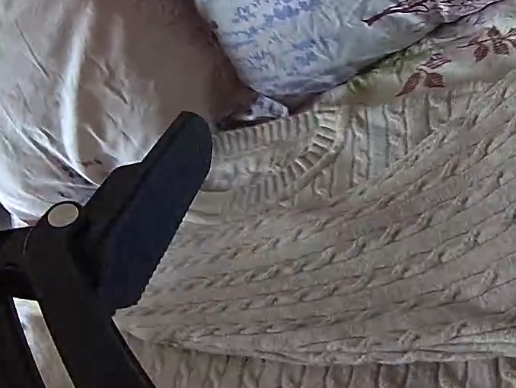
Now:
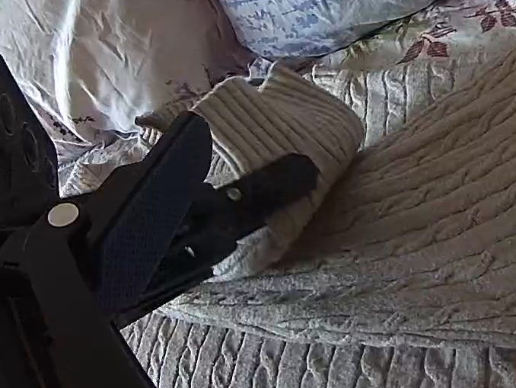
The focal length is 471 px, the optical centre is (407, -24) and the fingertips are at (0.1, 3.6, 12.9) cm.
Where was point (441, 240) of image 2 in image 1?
[447, 261]
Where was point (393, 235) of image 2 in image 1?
[400, 259]
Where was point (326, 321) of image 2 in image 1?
[343, 343]
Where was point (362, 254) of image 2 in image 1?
[372, 278]
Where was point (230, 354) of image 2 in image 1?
[252, 381]
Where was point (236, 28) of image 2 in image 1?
[237, 69]
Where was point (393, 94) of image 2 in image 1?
[394, 126]
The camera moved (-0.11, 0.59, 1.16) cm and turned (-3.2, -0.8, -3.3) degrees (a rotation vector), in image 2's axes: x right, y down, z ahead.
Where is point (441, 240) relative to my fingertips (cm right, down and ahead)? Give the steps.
Same point in image 1: (447, 261)
Lens distortion: too large to triangulate
Depth by eye ~ 16.2 cm
Right of the camera ~ 1.3 cm
Down from the camera ~ 10.2 cm
Offset = (right, down, depth) - fingertips = (1.3, 10.2, 16.2) - (0.1, 3.6, 12.9) = (1.2, 6.6, 3.3) cm
If I closed now, would that point be between the fingertips? no
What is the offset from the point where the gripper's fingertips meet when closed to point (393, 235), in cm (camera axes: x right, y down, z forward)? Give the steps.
Same point in image 1: (400, 259)
Lens distortion: too large to triangulate
Depth by eye ~ 17.4 cm
Right of the camera ~ -0.6 cm
Down from the camera ~ 10.7 cm
Offset = (right, down, depth) - fingertips = (-0.6, 10.7, 17.4) - (0.1, 3.6, 12.9) = (-0.7, 7.1, 4.5) cm
If I closed now, would that point be between the fingertips? no
